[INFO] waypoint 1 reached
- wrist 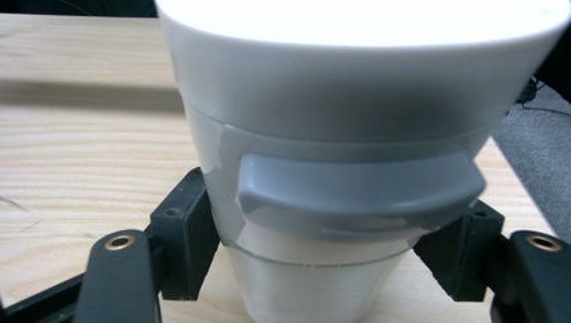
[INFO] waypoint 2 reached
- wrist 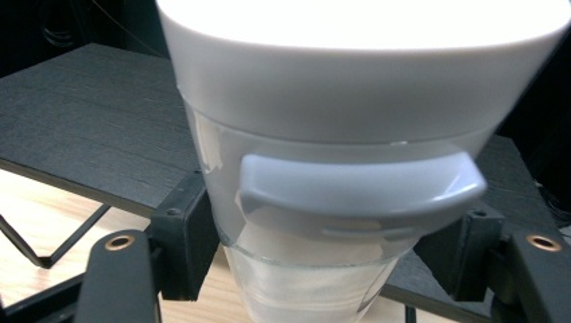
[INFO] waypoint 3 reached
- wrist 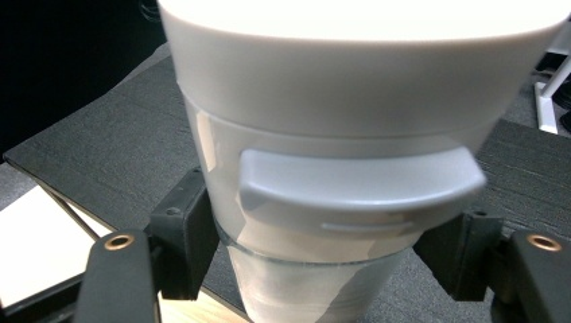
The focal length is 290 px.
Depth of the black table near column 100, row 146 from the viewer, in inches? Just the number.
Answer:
10.8
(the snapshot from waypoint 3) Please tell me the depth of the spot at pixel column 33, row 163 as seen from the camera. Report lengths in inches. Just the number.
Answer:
10.3
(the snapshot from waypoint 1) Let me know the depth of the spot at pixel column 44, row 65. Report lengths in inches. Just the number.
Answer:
10.4
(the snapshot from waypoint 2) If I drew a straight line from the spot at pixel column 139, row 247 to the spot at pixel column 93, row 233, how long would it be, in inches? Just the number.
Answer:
14.7
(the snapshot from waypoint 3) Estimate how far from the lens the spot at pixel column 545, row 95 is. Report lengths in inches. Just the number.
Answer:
52.6
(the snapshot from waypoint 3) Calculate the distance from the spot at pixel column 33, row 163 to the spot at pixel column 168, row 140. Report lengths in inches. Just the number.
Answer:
4.7
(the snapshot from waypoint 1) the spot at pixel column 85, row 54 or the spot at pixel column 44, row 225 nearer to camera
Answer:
spot at pixel column 44, row 225
